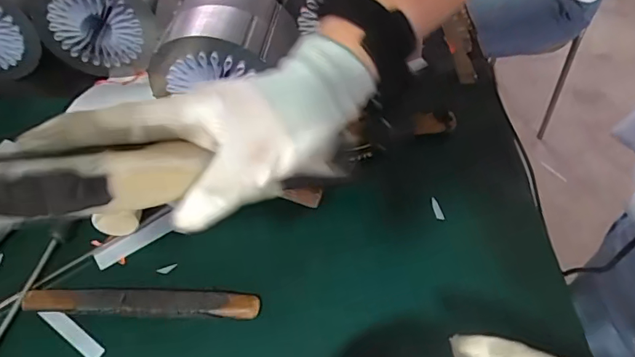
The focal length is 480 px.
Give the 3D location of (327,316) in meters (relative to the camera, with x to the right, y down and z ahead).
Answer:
(0.010, 0.138, 0.481)

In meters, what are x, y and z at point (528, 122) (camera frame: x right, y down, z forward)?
(0.717, -0.191, 1.630)

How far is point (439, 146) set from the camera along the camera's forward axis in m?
0.630

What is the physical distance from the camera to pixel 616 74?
1902mm

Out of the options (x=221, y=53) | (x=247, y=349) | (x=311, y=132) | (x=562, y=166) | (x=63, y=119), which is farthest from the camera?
(x=562, y=166)

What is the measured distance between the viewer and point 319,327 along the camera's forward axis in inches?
18.57

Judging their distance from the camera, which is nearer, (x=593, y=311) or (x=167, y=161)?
(x=167, y=161)

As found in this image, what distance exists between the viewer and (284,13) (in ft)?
1.851

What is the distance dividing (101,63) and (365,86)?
513 mm

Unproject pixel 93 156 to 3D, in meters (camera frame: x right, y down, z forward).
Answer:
(-0.104, -0.010, 0.222)

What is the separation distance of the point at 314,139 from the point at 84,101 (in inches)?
17.91

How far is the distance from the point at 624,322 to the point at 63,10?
73.2cm

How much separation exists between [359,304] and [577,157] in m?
1.492

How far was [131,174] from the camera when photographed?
23.3 cm

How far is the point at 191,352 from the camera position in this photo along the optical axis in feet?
1.490

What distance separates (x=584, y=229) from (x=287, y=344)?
125.0cm

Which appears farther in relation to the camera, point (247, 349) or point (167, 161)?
point (247, 349)

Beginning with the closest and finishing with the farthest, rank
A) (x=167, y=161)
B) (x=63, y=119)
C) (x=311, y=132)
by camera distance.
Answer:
1. (x=63, y=119)
2. (x=167, y=161)
3. (x=311, y=132)

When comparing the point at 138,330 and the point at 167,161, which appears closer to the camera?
the point at 167,161

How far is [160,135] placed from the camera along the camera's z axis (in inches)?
9.78

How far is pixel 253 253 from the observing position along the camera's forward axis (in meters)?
0.506

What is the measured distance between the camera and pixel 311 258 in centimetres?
51.7

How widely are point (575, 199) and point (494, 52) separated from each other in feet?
2.014
